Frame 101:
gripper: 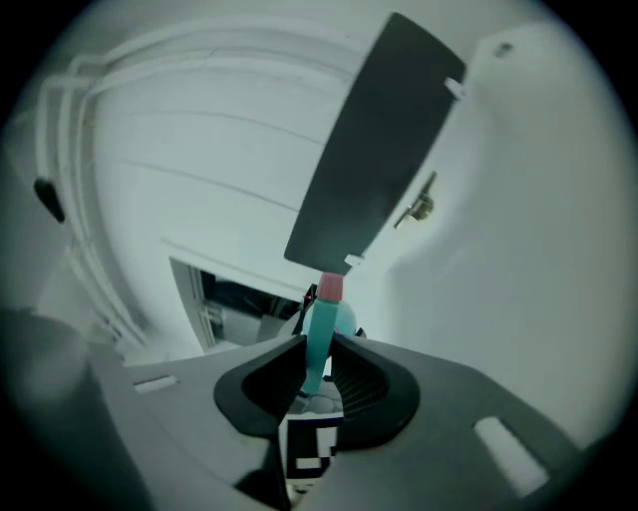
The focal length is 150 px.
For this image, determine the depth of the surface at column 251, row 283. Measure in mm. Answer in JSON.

{"value_mm": 866}

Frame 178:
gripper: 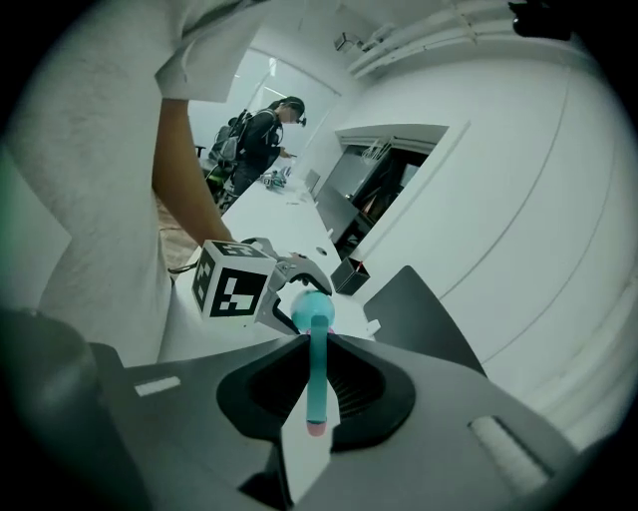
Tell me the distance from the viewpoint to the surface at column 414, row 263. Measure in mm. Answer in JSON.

{"value_mm": 639}

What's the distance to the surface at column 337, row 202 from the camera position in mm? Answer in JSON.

{"value_mm": 988}

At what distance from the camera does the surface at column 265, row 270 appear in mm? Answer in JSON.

{"value_mm": 153}

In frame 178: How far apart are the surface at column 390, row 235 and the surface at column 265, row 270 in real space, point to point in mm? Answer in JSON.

{"value_mm": 790}

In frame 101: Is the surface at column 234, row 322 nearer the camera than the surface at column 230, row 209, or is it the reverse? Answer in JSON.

{"value": "surface at column 230, row 209"}

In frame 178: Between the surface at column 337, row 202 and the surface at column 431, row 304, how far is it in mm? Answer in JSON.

{"value_mm": 844}

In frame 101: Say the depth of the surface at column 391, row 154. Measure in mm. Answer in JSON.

{"value_mm": 298}

